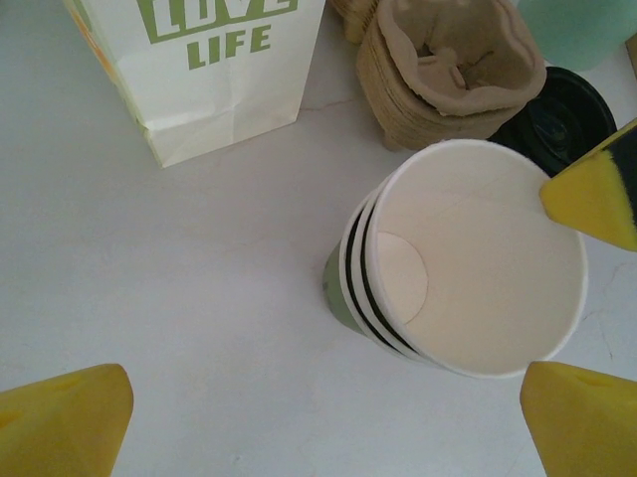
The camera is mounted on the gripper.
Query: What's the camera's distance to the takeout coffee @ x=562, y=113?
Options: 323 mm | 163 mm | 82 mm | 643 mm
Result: 323 mm
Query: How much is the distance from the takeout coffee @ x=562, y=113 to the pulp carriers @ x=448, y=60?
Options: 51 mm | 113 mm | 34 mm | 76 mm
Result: 113 mm
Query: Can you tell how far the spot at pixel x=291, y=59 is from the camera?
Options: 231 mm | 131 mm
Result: 231 mm
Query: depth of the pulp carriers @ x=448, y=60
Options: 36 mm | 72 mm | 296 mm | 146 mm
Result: 296 mm
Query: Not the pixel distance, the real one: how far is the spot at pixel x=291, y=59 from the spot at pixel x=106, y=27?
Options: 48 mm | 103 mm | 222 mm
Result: 103 mm
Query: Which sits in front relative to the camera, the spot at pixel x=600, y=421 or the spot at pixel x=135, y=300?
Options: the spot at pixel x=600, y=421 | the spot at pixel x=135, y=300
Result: the spot at pixel x=600, y=421
